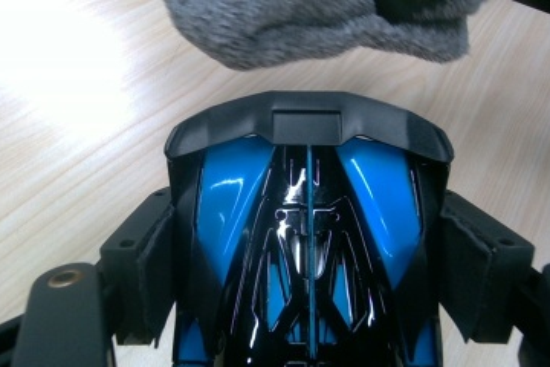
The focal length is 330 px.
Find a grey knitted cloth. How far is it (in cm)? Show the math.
Position in the image: (254, 34)
Edges: (182, 35), (466, 35)
Size in pixels = 466 - 182 = 284 px
True size: about 13.9 cm
Distance from the camera = focal length * true size / size in pixels = 330 * 13.9 / 284 = 16.2 cm
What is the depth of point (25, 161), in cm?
20.3
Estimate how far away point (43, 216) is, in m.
0.184
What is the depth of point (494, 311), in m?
0.062
